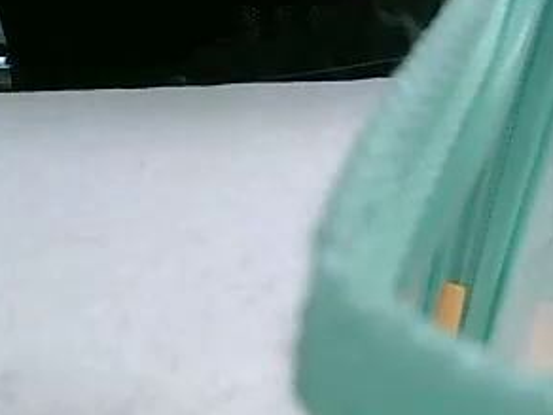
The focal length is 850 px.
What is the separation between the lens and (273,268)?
1.249 feet

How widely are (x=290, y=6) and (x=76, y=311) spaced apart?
426 mm

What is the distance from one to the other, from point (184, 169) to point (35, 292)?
104mm

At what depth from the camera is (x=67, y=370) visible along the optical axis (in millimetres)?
339

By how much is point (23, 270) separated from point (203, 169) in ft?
0.336

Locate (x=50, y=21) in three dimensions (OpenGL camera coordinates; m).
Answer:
(-0.174, 0.143, -0.716)

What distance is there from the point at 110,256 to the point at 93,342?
0.052 metres

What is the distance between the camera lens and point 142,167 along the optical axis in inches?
17.54

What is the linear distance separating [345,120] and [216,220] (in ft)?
0.352

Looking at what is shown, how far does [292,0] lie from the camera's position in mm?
723

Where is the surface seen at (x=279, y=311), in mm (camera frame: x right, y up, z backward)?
(1, -44, -359)

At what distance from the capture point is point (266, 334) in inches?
13.75

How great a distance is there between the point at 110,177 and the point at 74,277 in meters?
0.073

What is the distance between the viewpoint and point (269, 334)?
1.145 feet

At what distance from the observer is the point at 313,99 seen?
49.1cm

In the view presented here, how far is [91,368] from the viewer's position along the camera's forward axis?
339 mm

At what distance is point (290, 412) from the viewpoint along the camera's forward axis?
1.039 ft

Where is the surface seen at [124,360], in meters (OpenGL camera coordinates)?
(-0.059, -0.060, -0.341)
